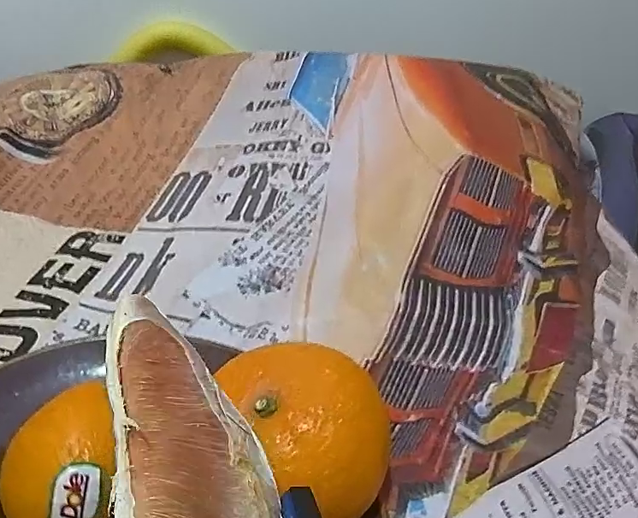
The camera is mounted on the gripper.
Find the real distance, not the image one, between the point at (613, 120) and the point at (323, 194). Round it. Roughly 111 cm in a straight line.
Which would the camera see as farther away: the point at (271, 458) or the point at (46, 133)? The farther one is the point at (46, 133).
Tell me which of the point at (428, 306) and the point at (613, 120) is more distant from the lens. The point at (613, 120) is the farther one.
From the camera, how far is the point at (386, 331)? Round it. Maybe 24 cm.
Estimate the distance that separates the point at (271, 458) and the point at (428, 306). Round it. Just about 14 cm.
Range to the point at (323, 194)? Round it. 33 cm from the camera.
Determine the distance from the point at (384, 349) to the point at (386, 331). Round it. roughly 1 cm
